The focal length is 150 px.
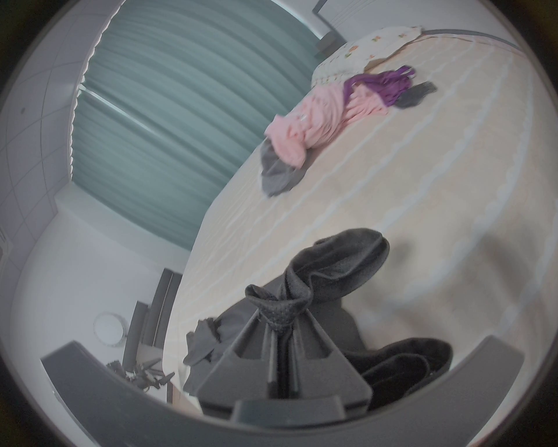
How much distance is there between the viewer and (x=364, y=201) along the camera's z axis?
0.185 m

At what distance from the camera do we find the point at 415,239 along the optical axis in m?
0.118

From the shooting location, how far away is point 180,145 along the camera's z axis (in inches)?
51.85

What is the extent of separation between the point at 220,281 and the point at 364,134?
514 mm

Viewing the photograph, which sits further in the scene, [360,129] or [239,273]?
[239,273]

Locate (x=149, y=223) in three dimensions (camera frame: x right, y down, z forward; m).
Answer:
(-2.117, -0.002, 2.001)

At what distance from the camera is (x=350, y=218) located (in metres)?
0.192

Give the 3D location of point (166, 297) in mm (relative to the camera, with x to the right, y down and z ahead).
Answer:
(-1670, 1086, 1782)

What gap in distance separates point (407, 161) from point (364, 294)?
178 mm

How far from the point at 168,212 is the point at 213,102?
5.308ft

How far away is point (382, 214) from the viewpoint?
0.518 feet

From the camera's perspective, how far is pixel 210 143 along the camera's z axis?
1.363 meters

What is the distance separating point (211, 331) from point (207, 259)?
1.294 ft

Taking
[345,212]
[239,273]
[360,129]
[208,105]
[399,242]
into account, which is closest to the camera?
[399,242]

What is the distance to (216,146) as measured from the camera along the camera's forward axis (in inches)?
54.93

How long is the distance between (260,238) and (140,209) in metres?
2.529

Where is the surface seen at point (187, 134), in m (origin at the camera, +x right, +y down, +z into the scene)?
(-0.926, -0.911, 1.260)

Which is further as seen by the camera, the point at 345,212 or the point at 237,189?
the point at 237,189

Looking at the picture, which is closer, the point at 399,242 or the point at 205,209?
the point at 399,242

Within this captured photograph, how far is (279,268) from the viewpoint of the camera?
25.3cm

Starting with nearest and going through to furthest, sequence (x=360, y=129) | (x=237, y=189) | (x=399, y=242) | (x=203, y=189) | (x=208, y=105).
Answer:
1. (x=399, y=242)
2. (x=360, y=129)
3. (x=237, y=189)
4. (x=208, y=105)
5. (x=203, y=189)

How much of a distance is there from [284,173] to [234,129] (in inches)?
51.91

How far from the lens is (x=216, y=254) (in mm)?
552
